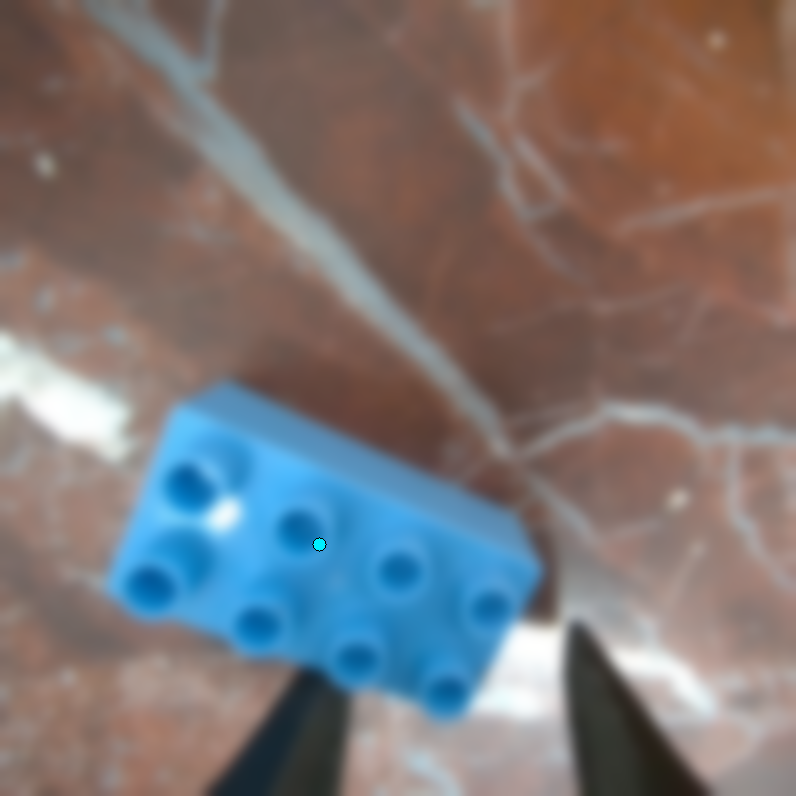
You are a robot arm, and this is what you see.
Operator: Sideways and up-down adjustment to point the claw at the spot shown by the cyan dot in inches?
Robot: Left 0.8 inches / up 1.5 inches.
